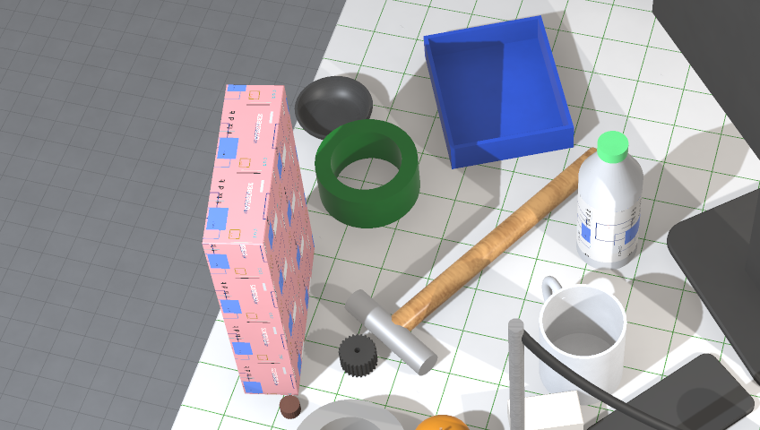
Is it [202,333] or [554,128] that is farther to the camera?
[202,333]

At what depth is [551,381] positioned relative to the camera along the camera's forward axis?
172.2 centimetres

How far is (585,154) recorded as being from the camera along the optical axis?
1.88 meters

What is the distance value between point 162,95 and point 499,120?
1182 mm

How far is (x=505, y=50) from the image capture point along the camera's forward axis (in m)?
1.99

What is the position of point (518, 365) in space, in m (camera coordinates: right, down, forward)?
(0.108, 0.118, 1.371)

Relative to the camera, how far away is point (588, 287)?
5.585 feet

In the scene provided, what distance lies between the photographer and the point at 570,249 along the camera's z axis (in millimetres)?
1839

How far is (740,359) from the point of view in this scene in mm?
1748

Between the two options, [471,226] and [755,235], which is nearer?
[755,235]

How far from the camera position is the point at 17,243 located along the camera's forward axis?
9.349 ft

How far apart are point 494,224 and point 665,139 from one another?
216 millimetres

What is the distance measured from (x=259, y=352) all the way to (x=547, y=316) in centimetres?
28.3

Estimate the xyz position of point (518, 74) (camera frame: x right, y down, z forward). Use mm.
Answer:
(156, -158, 1972)

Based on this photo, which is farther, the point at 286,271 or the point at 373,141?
the point at 373,141

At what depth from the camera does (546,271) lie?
5.989ft

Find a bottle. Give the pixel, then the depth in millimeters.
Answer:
(608,204), 1723 millimeters

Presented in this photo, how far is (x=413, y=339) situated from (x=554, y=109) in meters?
0.34
